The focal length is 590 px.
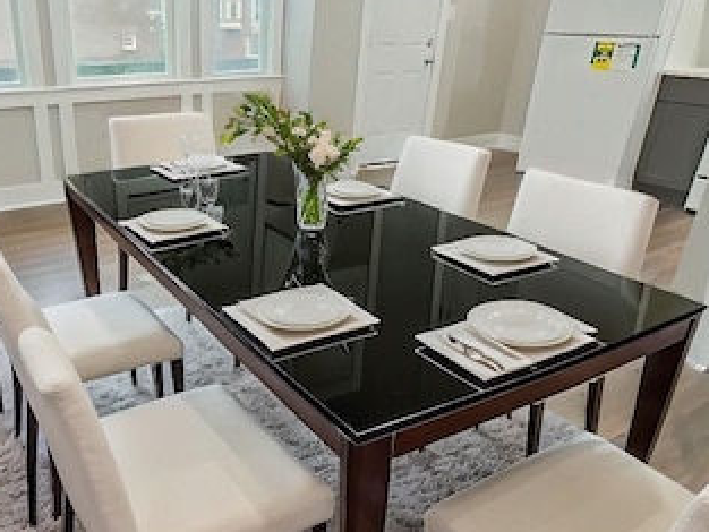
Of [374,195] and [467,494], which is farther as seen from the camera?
[374,195]

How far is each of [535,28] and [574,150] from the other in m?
1.58

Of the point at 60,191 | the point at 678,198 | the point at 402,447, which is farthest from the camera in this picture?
the point at 678,198

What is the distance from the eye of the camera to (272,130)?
1535 millimetres

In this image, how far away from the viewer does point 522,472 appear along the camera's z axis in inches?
51.0

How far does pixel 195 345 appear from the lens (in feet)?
7.62

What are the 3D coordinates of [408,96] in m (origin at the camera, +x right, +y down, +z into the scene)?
(0.40, -1.50, 5.32)

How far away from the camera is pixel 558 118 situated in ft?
16.2

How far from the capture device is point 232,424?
1285 millimetres

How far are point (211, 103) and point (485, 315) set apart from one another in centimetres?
354

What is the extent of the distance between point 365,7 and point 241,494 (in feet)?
14.2

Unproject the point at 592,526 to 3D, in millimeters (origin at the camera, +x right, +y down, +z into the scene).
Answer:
(401, 465, 1198)

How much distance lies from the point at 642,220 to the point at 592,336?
0.60 m

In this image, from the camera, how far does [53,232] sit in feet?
10.6

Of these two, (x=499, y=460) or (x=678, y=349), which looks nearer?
(x=678, y=349)

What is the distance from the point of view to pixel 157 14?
12.6ft

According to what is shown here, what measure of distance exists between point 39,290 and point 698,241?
281 cm

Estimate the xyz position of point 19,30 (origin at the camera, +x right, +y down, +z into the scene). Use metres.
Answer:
(-2.09, -1.48, 3.24)

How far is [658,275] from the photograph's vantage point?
11.7ft

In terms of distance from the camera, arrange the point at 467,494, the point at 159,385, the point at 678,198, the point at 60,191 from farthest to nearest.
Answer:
the point at 678,198 > the point at 60,191 > the point at 159,385 > the point at 467,494

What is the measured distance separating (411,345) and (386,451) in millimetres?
269

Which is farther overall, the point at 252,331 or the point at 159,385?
the point at 159,385

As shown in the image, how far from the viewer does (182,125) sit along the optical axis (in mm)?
2488
